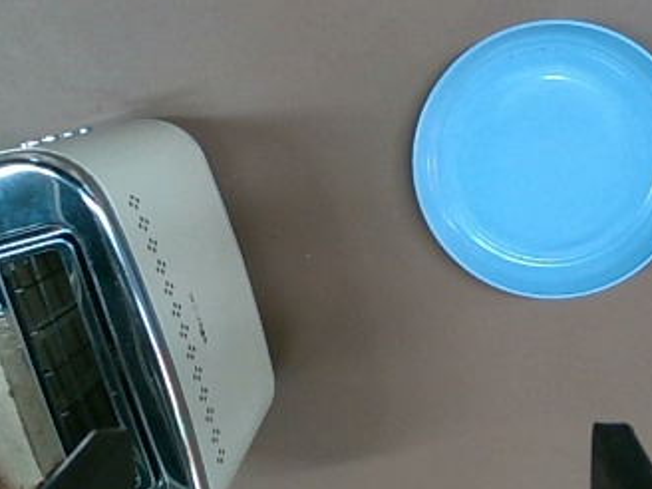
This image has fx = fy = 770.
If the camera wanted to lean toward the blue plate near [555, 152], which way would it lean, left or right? Right
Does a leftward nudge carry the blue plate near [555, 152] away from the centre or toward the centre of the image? Toward the centre
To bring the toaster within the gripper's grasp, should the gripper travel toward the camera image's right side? No
